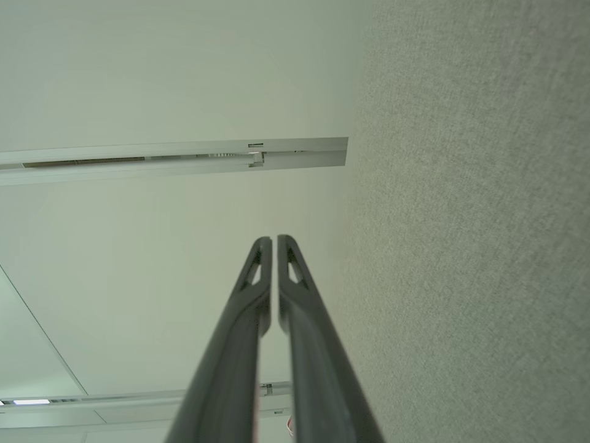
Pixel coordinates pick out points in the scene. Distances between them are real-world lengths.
Question: Compute the norm of the vector from pixel (376, 285) to pixel (563, 410).
Answer: approx. 18.2 cm

Question: Roughly how far is pixel (401, 152) from pixel (567, 132) in the actual scene?
Answer: approx. 13.0 cm

Question: Can you tell how far pixel (88, 63) is from the camera?
Answer: approx. 55.9 cm

Question: From the camera, how far is pixel (567, 132)?
Answer: approx. 13.0 cm

Question: Say the depth of pixel (57, 256).
Answer: approx. 79.5 cm

